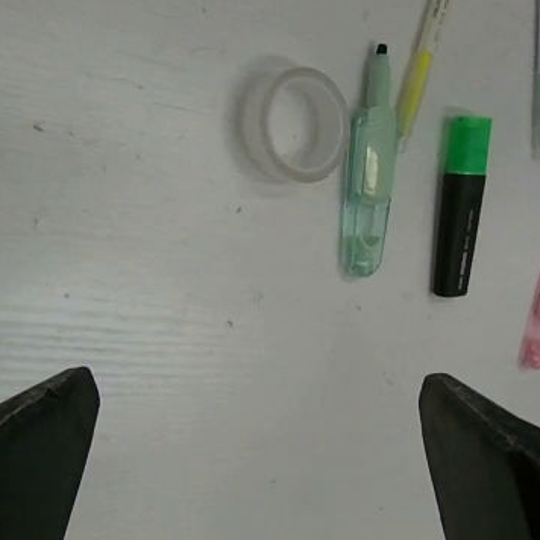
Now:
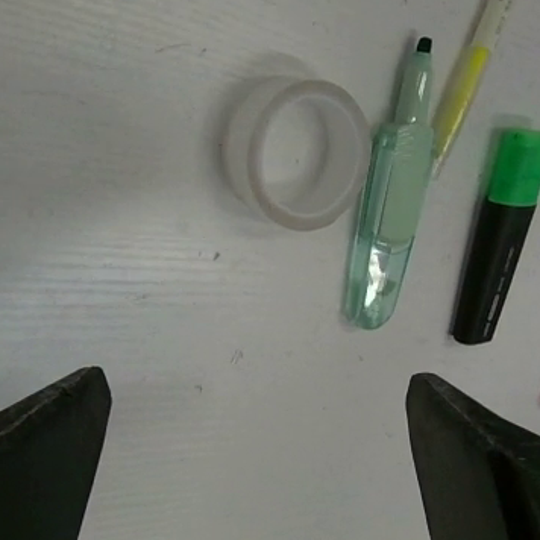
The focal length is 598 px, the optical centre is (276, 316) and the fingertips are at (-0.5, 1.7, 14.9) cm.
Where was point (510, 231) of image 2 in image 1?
[468, 196]
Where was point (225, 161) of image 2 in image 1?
[242, 134]
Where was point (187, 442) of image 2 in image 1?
[220, 375]
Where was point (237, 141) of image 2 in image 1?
[250, 116]
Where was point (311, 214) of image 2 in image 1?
[311, 169]
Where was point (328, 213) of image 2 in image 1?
[323, 168]
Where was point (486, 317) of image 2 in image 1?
[458, 272]
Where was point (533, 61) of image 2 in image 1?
[467, 65]
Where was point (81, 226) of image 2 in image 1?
[139, 182]
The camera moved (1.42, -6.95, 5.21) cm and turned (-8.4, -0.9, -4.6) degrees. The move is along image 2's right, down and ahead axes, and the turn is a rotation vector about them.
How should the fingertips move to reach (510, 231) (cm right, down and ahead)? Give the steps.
Match in image 1: (468, 196)
Lens distortion: small
Corrected for the turn = (468, 196) rotated by (8.4, 0.9, 4.6) degrees = (499, 118)
Parallax in y = 118 - 231 = -113 px
Pixels from centre = 118 - 316 = -198 px
Depth = (focal length * move down - pixels from centre * move ahead) / parallax = (598 * (-6.95) - (-198) * 5.21) / (-113) = (-4156.1 - (-1031.58)) / (-113) = -3124.52 / (-113) = 27.7 cm
Right of the camera = (x - centre x) * depth / focal length = (510 - 276) * 27.7 / 598 = 10.8 cm
Down from the camera = (y - centre y) * depth / focal length = (231 - 316) * 27.7 / 598 = -3.9 cm
Offset = (right, down, depth) - fingertips = (10.8, -3.9, 27.7) - (-0.5, 1.7, 14.9) = (11.3, -5.6, 12.8) cm
If I closed now, would that point be between the fingertips? no
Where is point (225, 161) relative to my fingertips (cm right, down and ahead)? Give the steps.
Match in image 1: (242, 134)
Lens distortion: small
Corrected for the turn = (242, 134) rotated by (8.4, 0.9, 4.6) degrees = (269, 31)
Parallax in y = 31 - 161 = -130 px
Pixels from centre = 31 - 316 = -285 px
Depth = (focal length * move down - pixels from centre * move ahead) / parallax = (598 * (-6.95) - (-285) * 5.21) / (-130) = (-4156.1 - (-1484.85)) / (-130) = -2671.25 / (-130) = 20.5 cm
Right of the camera = (x - centre x) * depth / focal length = (225 - 276) * 20.5 / 598 = -1.7 cm
Down from the camera = (y - centre y) * depth / focal length = (161 - 316) * 20.5 / 598 = -5.3 cm
Offset = (right, down, depth) - fingertips = (-1.7, -5.3, 20.5) - (-0.5, 1.7, 14.9) = (-1.2, -7.0, 5.6) cm
If I closed now, would that point be between the fingertips? no
